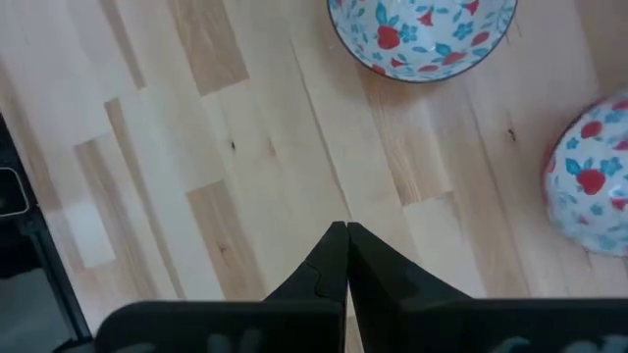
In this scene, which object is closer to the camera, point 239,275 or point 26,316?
point 239,275

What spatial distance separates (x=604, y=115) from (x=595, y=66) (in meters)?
0.041

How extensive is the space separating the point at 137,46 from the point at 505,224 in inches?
13.79

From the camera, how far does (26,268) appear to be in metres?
0.303

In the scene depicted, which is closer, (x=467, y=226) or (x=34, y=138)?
(x=467, y=226)

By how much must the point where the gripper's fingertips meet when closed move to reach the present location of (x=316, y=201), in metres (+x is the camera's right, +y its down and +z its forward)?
(-0.010, 0.000, 0.167)

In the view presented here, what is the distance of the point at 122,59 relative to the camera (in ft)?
0.916

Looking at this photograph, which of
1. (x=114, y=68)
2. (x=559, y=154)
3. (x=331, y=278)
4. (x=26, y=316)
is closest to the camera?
(x=331, y=278)

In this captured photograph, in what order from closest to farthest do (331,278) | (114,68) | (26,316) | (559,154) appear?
(331,278) → (559,154) → (114,68) → (26,316)

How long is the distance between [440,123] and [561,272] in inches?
6.34

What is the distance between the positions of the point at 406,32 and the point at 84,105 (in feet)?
0.942

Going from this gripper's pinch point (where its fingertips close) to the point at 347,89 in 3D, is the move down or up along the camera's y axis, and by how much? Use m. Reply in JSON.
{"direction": "up", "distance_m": 0.094}

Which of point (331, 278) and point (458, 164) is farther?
point (458, 164)

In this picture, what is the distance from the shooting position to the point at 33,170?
29.5 cm

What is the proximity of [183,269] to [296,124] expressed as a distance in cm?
16.8

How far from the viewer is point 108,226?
294 millimetres

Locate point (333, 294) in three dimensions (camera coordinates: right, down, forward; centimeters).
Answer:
(0.3, 2.2, 6.0)

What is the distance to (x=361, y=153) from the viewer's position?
10.60 inches

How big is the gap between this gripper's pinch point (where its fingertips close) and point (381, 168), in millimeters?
168

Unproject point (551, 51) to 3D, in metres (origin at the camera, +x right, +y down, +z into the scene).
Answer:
(0.186, -0.102, 0.250)

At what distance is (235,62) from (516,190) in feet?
0.847

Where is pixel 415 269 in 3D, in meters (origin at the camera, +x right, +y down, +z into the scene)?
(0.022, 0.020, 0.072)

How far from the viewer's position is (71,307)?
304mm

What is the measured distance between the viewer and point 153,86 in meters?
0.279

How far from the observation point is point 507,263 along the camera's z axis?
0.267 m

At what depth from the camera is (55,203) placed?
29.6 centimetres

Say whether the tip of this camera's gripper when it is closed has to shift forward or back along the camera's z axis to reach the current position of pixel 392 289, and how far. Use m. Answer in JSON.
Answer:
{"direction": "back", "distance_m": 0.046}
